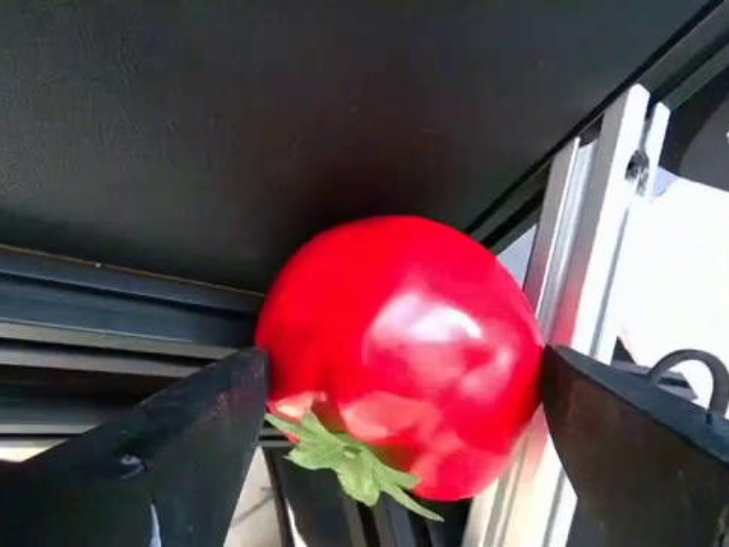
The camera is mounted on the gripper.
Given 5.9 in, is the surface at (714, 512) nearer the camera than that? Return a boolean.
True
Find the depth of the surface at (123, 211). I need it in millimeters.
130 mm from the camera.
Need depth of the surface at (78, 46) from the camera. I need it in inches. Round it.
About 4 in.
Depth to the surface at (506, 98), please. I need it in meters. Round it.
0.13 m, roughly.
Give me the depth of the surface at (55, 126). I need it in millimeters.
Roughly 106 mm.
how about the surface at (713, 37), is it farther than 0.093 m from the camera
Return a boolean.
True
